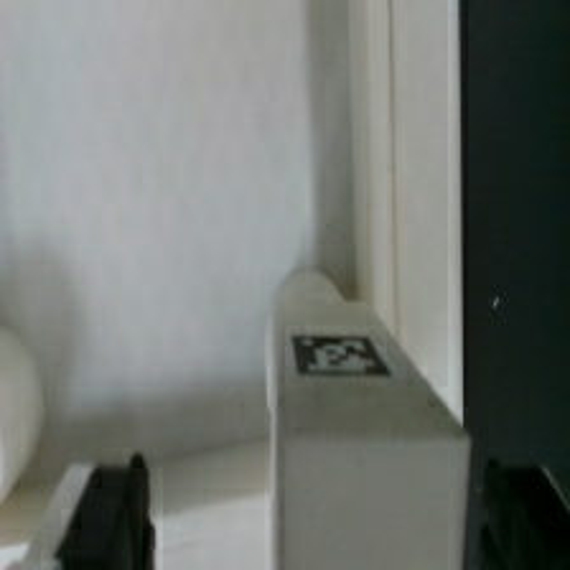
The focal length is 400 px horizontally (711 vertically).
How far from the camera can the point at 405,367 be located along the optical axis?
0.299ft

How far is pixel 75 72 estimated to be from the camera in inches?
5.54

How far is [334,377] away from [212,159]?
0.081 m

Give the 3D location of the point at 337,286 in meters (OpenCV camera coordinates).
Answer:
(0.018, 0.001, 0.154)

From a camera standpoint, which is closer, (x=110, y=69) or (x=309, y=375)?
(x=309, y=375)

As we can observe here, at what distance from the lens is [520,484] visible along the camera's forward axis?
0.077 meters

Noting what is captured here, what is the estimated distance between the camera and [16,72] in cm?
13.9

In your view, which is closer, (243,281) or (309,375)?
(309,375)

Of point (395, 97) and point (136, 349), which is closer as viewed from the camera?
point (395, 97)

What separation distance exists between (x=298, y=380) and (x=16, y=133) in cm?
11.9

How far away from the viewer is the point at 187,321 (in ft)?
0.498

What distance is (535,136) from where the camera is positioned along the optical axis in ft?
0.517

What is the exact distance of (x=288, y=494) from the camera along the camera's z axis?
67mm

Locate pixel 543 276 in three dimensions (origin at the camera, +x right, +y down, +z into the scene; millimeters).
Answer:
(103, -1, 164)

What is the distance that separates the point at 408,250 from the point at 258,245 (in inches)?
2.16

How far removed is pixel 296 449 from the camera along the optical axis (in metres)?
0.066

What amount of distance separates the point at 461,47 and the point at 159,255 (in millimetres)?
121

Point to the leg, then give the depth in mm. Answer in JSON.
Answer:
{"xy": [370, 446], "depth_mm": 67}
